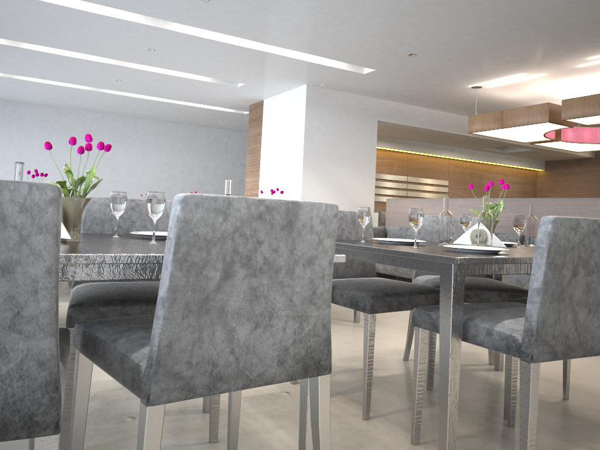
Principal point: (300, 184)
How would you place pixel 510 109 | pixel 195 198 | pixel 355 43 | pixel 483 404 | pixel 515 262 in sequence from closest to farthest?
1. pixel 195 198
2. pixel 515 262
3. pixel 483 404
4. pixel 355 43
5. pixel 510 109

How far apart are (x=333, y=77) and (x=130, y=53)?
8.12 ft

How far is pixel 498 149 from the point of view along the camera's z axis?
33.9 feet

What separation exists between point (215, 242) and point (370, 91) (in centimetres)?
653

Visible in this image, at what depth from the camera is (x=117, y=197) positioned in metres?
1.55

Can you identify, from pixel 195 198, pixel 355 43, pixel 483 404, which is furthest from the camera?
pixel 355 43

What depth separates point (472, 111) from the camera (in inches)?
325

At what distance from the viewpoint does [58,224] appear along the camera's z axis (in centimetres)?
77

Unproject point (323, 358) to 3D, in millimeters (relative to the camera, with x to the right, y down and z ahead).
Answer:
(51, 383, 1135)

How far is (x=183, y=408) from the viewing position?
6.25ft

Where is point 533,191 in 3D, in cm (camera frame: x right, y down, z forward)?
(520, 17, 1154)

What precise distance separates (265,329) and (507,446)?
1.16 meters

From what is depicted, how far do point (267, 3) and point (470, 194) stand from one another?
7.36m

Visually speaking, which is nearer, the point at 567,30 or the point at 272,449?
the point at 272,449

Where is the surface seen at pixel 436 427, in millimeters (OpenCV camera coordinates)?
(487, 866, 1844)

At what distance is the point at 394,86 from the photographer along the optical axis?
6.92 m

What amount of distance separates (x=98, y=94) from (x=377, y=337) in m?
6.79

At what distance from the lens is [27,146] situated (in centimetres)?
932

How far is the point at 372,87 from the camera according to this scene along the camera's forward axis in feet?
23.1

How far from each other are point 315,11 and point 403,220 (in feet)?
10.5

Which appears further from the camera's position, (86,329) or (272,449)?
(272,449)

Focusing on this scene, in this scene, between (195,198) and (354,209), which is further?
(354,209)

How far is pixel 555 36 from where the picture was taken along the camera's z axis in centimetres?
482
